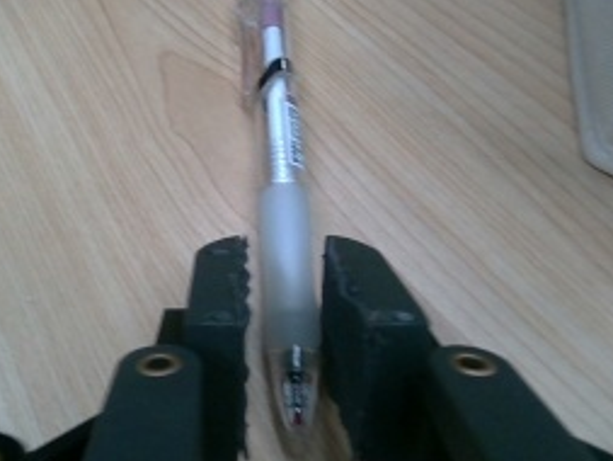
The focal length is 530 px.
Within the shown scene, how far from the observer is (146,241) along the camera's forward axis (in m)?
0.12

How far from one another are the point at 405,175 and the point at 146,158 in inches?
2.63

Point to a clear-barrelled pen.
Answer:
[279, 190]

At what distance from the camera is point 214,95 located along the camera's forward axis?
0.15m

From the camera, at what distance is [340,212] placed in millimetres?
129

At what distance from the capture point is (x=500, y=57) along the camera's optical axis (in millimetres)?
161

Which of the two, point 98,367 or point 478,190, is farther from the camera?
point 478,190

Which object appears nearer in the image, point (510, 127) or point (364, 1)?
point (510, 127)

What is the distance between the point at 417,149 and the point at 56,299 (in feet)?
0.32

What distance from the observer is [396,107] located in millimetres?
148

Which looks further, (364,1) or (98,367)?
(364,1)

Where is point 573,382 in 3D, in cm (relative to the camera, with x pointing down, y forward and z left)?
(3.0, 10.9, -5.2)

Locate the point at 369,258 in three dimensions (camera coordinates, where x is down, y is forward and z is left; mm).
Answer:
(5, 89, -10)

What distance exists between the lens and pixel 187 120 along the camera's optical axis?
14.4 cm

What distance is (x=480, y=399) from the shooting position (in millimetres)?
64

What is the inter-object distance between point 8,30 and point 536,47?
165mm

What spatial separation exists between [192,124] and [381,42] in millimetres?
63

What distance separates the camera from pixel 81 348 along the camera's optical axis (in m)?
0.11
